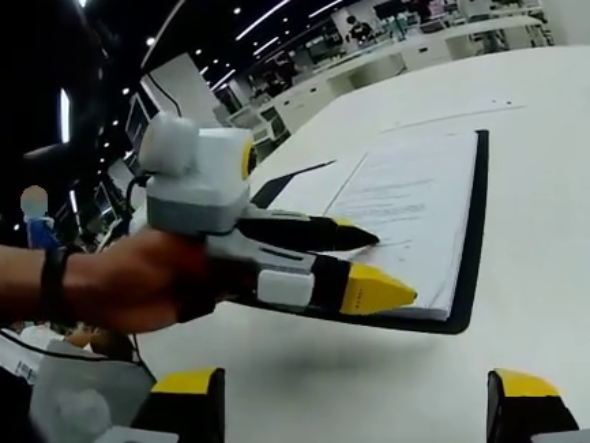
1. I want to know how far the surface at (245, 175) is from the camera. Give it in centimeters. No need to be exact.
approx. 19 cm
2. I want to know how far the folder at (414, 196) is from the camera. Give it in centimeters. No need to be exact.
approx. 29 cm
3. I want to know how far the surface at (391, 107) is from the camera. Give it in centimeters. No need to be exact.
approx. 66 cm
4. I want to know how far the surface at (333, 404) is from the camera. Give it in centimeters. No need to be exact.
approx. 18 cm
5. I want to know how far the surface at (348, 256) is from the camera. Give it in centimeters. No need to be exact.
approx. 27 cm
6. I want to know how far the surface at (198, 55) is from the camera. Give it in centimeters. No need to be exact.
approx. 474 cm
